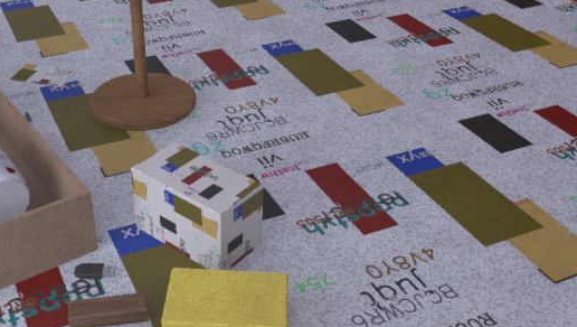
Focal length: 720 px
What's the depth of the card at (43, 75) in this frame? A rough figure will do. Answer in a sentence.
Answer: The depth is 105 centimeters.
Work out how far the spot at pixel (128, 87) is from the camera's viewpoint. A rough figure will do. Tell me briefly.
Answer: Approximately 101 centimeters.
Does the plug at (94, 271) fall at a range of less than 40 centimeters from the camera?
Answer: No
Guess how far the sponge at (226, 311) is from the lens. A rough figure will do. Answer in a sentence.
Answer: The camera is 63 centimeters from the sponge at (226, 311).
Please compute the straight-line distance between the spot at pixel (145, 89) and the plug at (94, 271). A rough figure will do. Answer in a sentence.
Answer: It comes to 35 centimeters.
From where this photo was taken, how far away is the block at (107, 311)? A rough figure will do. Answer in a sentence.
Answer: Its depth is about 65 centimeters.
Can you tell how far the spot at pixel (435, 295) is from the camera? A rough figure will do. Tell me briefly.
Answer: 71 centimeters.
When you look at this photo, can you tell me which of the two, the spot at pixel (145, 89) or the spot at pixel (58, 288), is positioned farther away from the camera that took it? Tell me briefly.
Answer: the spot at pixel (145, 89)
